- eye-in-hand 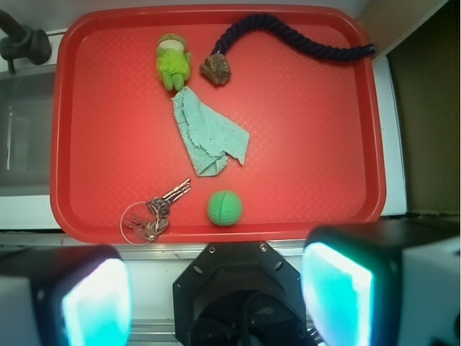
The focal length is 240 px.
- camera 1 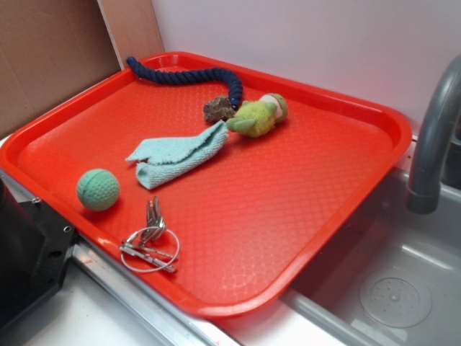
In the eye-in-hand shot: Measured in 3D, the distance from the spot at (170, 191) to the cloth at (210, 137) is 8 cm.
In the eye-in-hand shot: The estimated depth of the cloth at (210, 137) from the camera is 28 cm.
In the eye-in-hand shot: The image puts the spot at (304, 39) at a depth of 29 cm.
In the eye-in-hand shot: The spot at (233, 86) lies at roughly 30 cm from the camera.
